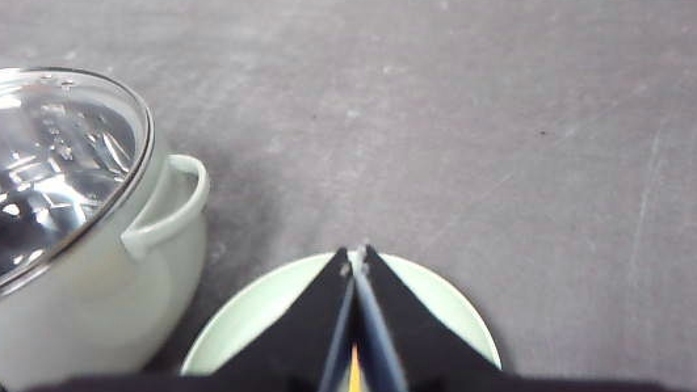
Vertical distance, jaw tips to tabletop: 10.0 inches.
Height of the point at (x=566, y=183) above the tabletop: 0.0 inches.
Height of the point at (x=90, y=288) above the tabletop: 4.3 inches.
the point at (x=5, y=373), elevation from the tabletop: 3.7 inches.
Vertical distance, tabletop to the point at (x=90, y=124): 4.6 inches.
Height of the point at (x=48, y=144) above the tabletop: 4.3 inches.
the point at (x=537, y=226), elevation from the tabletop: 0.0 inches.
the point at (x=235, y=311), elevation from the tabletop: 0.9 inches.
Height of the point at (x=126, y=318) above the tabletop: 2.9 inches.
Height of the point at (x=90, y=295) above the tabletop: 4.2 inches.
